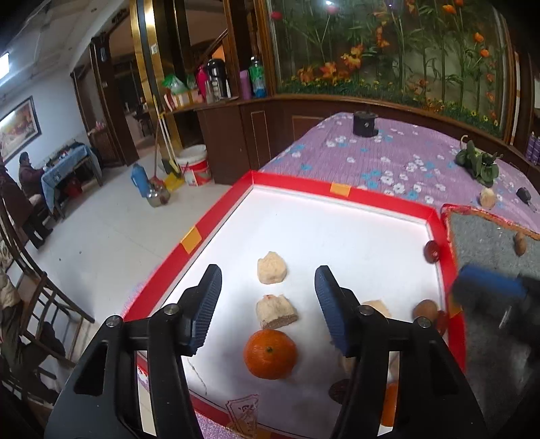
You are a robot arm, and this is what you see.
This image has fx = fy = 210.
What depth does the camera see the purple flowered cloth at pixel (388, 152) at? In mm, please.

The range from the camera to the purple flowered cloth at pixel (388, 152) is 395 millimetres.

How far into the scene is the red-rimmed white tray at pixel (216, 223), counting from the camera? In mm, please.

The red-rimmed white tray at pixel (216, 223) lies at roughly 233 millimetres from the camera.

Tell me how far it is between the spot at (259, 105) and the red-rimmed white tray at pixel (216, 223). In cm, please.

The Euclidean distance from the spot at (259, 105) to the red-rimmed white tray at pixel (216, 223) measures 135.7 centimetres.

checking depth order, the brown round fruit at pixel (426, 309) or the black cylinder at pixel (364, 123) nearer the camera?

Comparing how far the brown round fruit at pixel (426, 309) and the black cylinder at pixel (364, 123) are from the camera, the nearer is the brown round fruit.

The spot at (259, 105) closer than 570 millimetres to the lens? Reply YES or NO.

NO

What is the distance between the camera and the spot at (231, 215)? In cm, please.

The estimated depth of the spot at (231, 215) from the camera is 25.5 centimetres.

